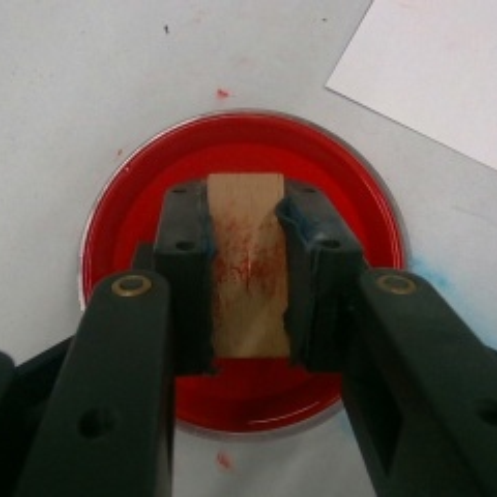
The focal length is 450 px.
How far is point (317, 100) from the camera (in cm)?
12.6
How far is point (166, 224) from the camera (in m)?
0.090
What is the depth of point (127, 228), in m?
0.113
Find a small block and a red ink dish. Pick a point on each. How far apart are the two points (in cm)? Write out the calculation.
Small block: pixel (247, 266), depth ≈ 10.0 cm
Red ink dish: pixel (131, 208), depth ≈ 11.3 cm
Difference across the image ≈ 3.2 cm
Depth difference = 11.3 - 10.0 = 1.3 cm
Distance = sqrt(difference across the image^2 + depth difference^2) = sqrt(3.2^2 + 1.3^2) = 3.5 cm
